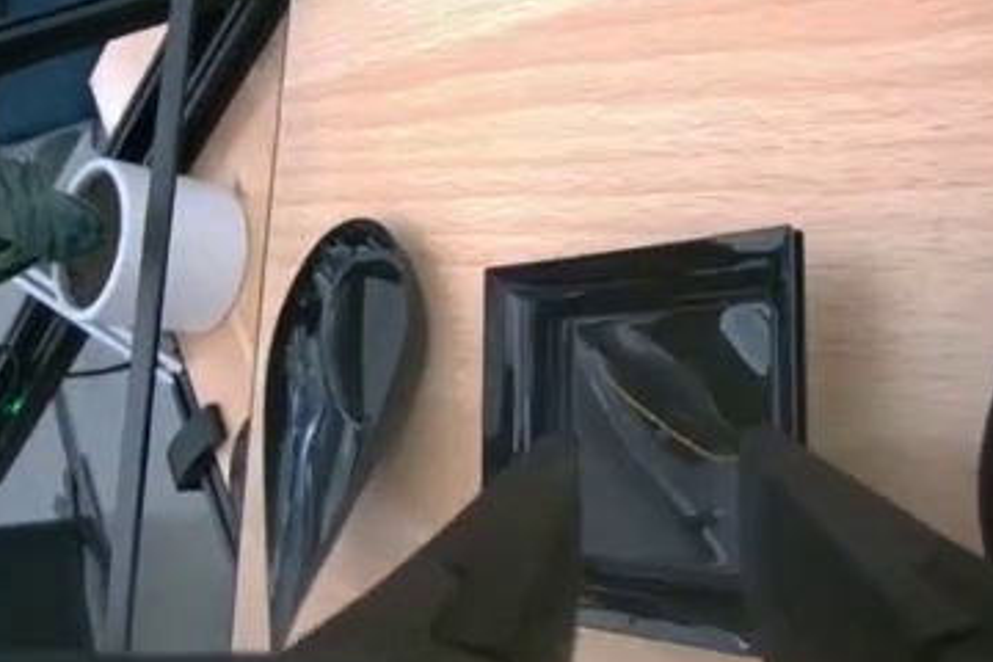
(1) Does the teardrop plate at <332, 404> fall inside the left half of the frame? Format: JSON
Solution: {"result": "yes"}
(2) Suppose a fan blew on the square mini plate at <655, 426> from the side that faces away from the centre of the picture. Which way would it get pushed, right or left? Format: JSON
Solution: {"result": "left"}
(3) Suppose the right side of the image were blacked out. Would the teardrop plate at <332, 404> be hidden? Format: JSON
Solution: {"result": "no"}
